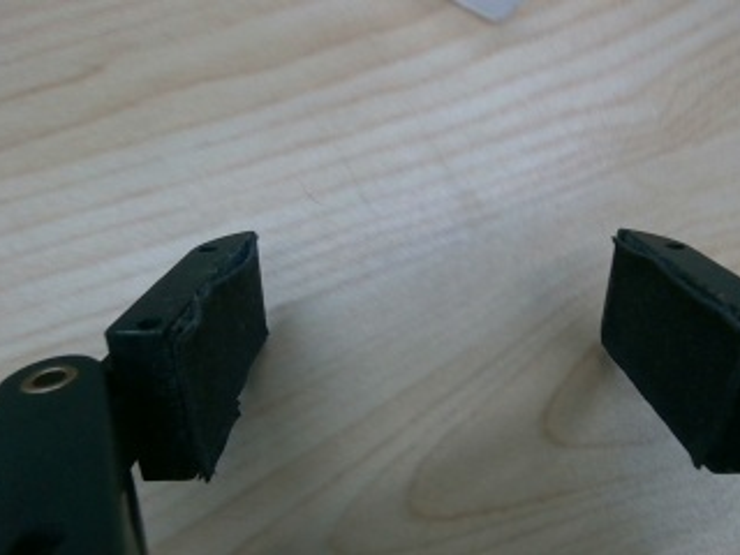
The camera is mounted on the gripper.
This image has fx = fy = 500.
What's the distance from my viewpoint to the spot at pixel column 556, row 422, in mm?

97 millimetres

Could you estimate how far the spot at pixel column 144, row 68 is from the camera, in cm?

13.4 centimetres

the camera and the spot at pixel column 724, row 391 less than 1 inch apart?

No

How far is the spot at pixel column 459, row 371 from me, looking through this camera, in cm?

10.2 centimetres

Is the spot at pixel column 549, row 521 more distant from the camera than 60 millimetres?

Yes

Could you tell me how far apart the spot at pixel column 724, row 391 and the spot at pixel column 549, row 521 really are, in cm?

4.2 centimetres

